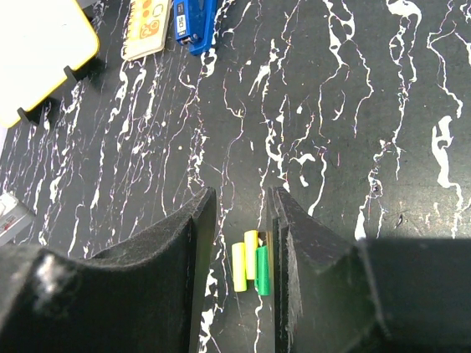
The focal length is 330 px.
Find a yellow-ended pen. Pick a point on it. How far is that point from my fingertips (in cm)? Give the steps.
Where the fingertips would meet: pixel (240, 192), depth ≈ 14.9 cm
Yellow-ended pen: pixel (238, 248), depth ≈ 30.0 cm
Ahead = object depth - fingertip depth = 30.0 - 14.9 = 15.1 cm
Right of the fingertips ≈ -1.0 cm
Down from the fingertips ≈ 6.9 cm
Total distance = √(ahead² + right² + down²) = √(15.1² + (-1.0)² + 6.9²) = 16.6 cm
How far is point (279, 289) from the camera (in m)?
0.091
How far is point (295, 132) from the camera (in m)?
0.306
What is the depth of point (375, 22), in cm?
28.7
